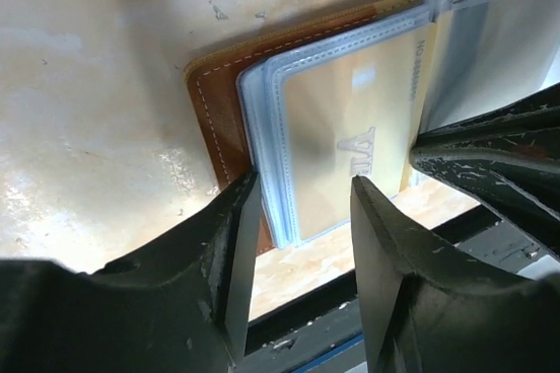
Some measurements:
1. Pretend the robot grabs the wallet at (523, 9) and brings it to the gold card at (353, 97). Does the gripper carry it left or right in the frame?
left
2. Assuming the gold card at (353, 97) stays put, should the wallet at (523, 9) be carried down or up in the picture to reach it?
down
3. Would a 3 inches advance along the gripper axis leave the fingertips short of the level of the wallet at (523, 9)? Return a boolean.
false
